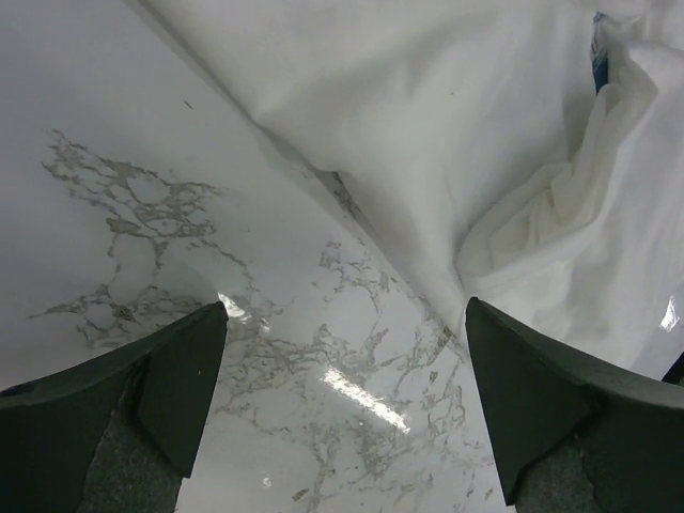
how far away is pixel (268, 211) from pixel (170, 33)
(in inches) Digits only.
2.4
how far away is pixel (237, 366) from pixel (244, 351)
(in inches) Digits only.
0.3
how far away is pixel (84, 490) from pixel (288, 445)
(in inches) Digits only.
5.3
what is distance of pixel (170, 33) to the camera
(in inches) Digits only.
4.7
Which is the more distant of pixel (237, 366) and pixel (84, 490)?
pixel (237, 366)
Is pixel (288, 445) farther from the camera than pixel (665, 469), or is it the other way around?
pixel (288, 445)
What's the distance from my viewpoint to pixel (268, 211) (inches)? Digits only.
6.0
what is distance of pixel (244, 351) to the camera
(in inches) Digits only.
6.6
